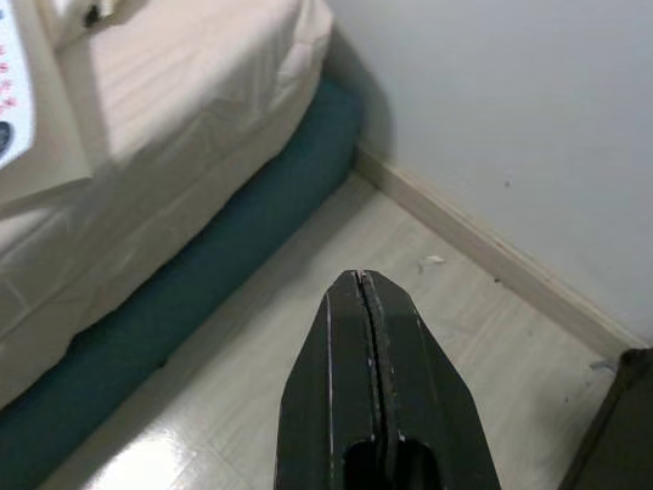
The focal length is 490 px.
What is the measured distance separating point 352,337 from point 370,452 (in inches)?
0.74

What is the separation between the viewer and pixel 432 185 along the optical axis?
73.8 centimetres

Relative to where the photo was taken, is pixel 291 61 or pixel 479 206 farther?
pixel 479 206

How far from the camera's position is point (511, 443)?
67.9 cm

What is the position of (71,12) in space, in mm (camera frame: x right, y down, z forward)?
(-212, -193, 396)

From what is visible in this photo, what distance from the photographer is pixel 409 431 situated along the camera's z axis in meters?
0.066

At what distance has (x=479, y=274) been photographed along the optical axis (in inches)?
30.55

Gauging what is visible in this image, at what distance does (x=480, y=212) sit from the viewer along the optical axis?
2.304 feet

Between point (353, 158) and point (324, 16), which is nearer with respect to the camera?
point (324, 16)

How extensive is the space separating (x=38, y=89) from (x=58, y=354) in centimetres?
25.3

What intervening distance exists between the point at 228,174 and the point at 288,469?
1.519 ft

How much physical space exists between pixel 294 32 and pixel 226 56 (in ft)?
0.270

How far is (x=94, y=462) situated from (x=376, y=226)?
1.693ft

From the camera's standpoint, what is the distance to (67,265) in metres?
0.403

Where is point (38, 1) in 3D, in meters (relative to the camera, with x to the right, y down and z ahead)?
(-0.230, -0.194, 0.380)

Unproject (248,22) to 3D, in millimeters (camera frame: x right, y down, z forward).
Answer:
(-73, -210, 452)

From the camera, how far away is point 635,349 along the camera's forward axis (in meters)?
0.657

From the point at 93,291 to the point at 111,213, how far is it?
0.087 metres

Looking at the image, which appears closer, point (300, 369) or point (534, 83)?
point (300, 369)

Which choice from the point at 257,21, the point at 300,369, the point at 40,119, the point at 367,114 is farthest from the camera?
the point at 367,114

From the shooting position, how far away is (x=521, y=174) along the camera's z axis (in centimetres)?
58.9

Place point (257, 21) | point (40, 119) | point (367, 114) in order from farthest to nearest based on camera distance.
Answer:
point (367, 114)
point (257, 21)
point (40, 119)

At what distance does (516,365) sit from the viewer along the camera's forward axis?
2.370ft
